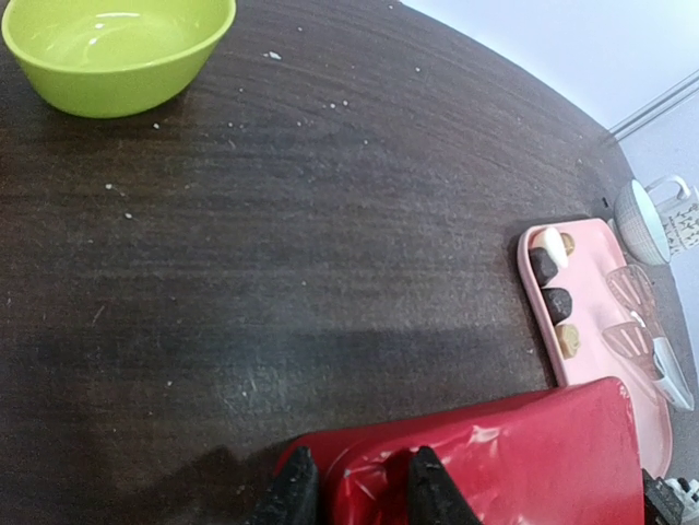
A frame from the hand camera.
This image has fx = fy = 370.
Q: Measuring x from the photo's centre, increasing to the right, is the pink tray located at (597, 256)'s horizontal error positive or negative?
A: positive
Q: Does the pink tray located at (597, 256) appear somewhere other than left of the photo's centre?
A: yes
